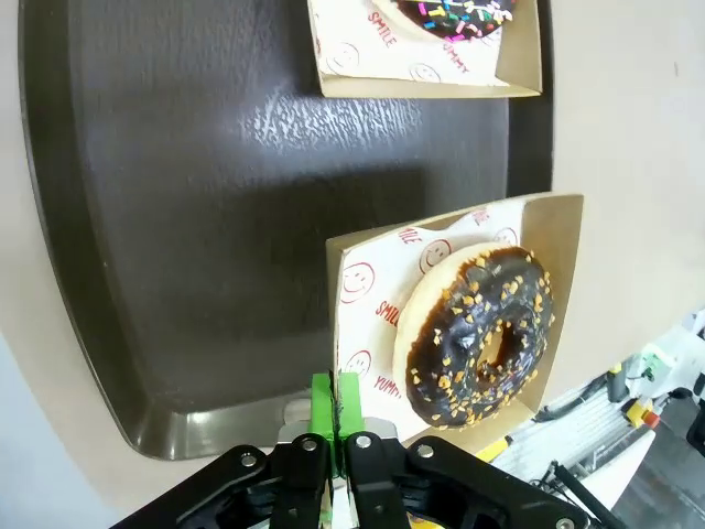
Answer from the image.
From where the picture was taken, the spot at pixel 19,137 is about 145 mm away.
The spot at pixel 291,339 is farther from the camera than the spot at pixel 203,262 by 35 mm.
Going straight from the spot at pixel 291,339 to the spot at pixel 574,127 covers 256 mm.
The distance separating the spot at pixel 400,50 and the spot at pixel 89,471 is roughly 349 mm.
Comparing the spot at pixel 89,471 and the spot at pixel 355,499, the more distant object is the spot at pixel 89,471.
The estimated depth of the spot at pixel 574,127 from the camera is 257 mm.
